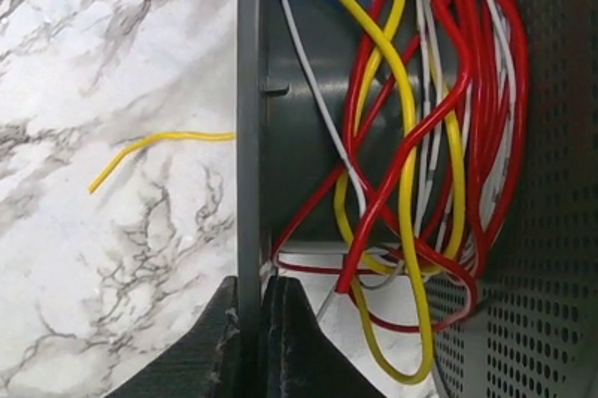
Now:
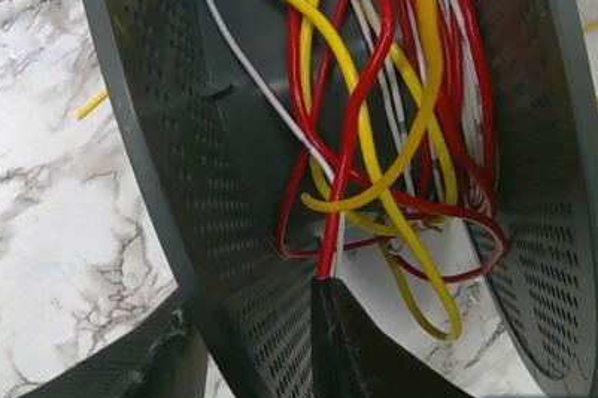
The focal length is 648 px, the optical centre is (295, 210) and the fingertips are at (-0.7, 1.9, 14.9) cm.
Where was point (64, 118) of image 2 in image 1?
[95, 83]
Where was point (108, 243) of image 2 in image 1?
[134, 206]
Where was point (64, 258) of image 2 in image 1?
[92, 218]
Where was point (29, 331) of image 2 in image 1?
[56, 285]
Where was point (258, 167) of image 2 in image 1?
[289, 170]
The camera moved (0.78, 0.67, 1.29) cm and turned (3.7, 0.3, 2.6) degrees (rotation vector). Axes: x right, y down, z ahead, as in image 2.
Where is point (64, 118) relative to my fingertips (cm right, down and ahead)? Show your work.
In image 1: (95, 83)
Lens distortion: small
With the camera's turn undone = (95, 83) rotated by (-3.7, -0.3, -2.6) degrees = (89, 135)
Disparity in x = 89 - 64 = 25 px
Pixels from centre = 89 - 295 = -206 px
Depth = (focal length * move right - pixels from centre * move ahead) / disparity = (648 * 0.78 - (-206) * 1.29) / 25 = (505.44 - (-265.74)) / 25 = 771.18 / 25 = 30.8 cm
Right of the camera = (x - centre x) * depth / focal length = (64 - 295) * 30.8 / 648 = -11.0 cm
Down from the camera = (y - centre y) * depth / focal length = (118 - 210) * 30.8 / 648 = -4.4 cm
Offset = (right, down, depth) - fingertips = (-11.0, -4.4, 30.8) - (-0.7, 1.9, 14.9) = (-10.3, -6.3, 15.9) cm
Between the fingers? no
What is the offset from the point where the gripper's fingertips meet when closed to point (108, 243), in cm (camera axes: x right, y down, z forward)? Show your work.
In image 1: (134, 206)
Lens distortion: small
With the camera's turn undone = (134, 206) rotated by (-3.7, -0.3, -2.6) degrees = (131, 255)
Disparity in x = 131 - 108 = 23 px
Pixels from centre = 131 - 295 = -164 px
Depth = (focal length * move right - pixels from centre * move ahead) / disparity = (648 * 0.78 - (-164) * 1.29) / 23 = (505.44 - (-211.56)) / 23 = 717 / 23 = 31.2 cm
Right of the camera = (x - centre x) * depth / focal length = (108 - 295) * 31.2 / 648 = -9.0 cm
Down from the camera = (y - centre y) * depth / focal length = (243 - 210) * 31.2 / 648 = 1.6 cm
Offset = (right, down, depth) - fingertips = (-9.0, 1.6, 31.2) - (-0.7, 1.9, 14.9) = (-8.3, -0.3, 16.3) cm
Between the fingers? no
